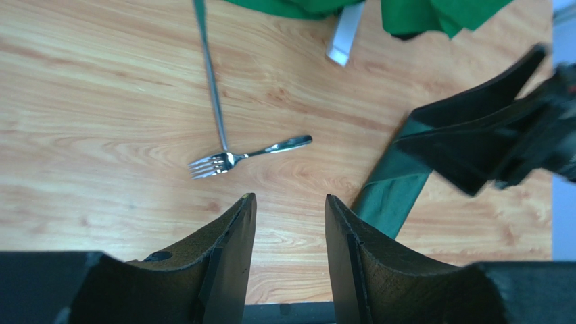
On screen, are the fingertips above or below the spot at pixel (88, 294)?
Above

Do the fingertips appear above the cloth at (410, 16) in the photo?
No

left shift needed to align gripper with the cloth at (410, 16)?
No

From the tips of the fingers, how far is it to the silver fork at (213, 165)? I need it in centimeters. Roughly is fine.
Roughly 22 cm

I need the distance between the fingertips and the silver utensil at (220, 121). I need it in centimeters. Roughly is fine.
Roughly 24 cm

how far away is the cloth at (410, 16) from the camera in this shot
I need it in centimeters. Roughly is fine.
Roughly 27 cm

